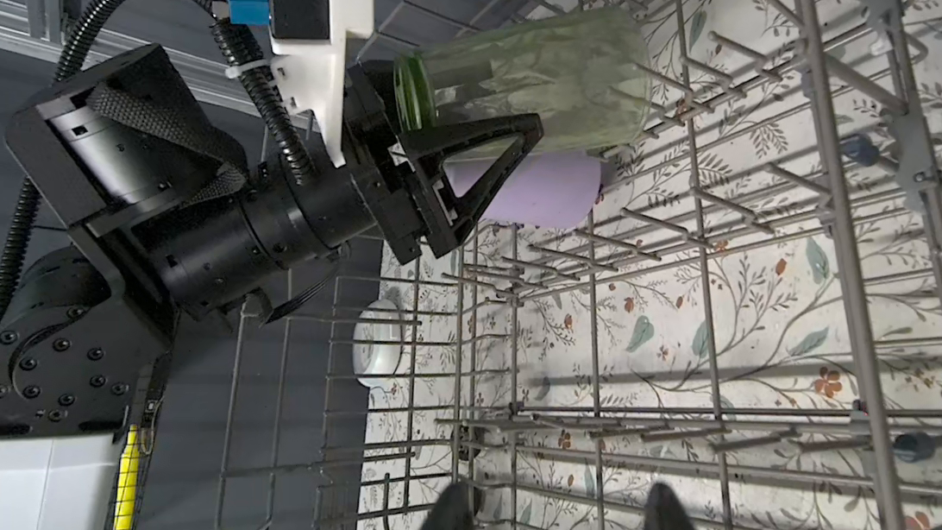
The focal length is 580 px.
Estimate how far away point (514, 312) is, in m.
0.583
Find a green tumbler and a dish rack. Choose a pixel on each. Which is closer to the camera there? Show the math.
Green tumbler: at (561, 67), depth ≈ 32.5 cm
Dish rack: at (600, 444), depth ≈ 45.7 cm
Comparison: 32.5 < 45.7
Closer to the camera: green tumbler
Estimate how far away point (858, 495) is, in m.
0.309
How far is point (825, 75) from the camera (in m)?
0.194
